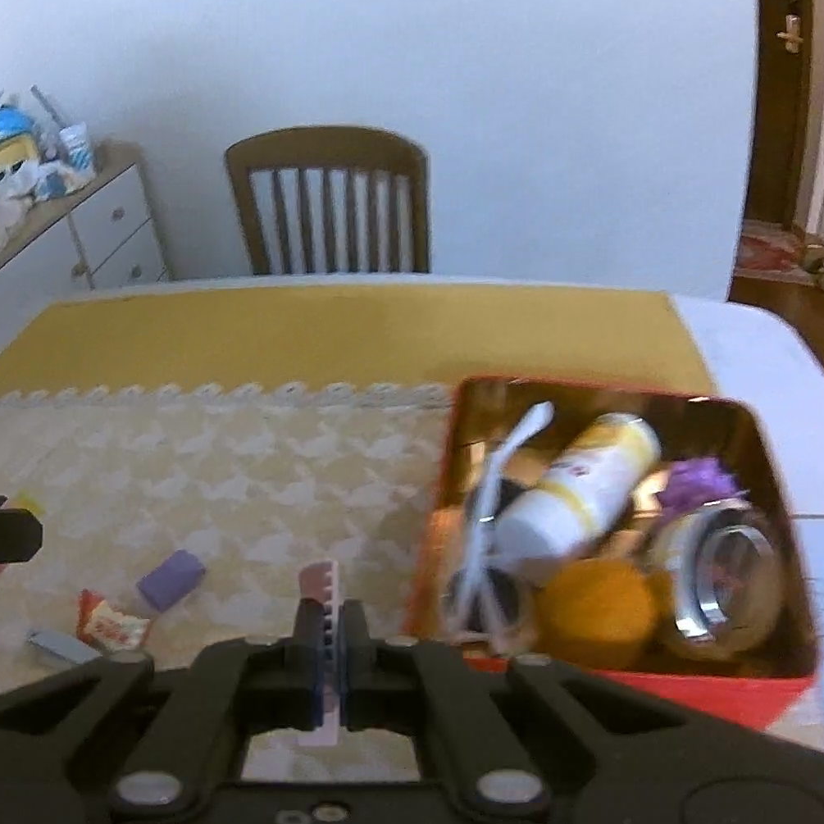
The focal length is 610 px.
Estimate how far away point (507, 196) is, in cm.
110.9
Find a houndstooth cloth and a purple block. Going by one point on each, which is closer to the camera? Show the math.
Houndstooth cloth: at (223, 484), depth ≈ 39.8 cm
Purple block: at (171, 578), depth ≈ 33.3 cm
Depths: 33.3 < 39.8
Closer: purple block
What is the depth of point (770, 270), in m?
1.977
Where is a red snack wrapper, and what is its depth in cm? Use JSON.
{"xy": [108, 620], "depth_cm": 30.3}
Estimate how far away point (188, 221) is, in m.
1.264
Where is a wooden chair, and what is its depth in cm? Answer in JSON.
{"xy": [328, 207], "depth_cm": 114.4}
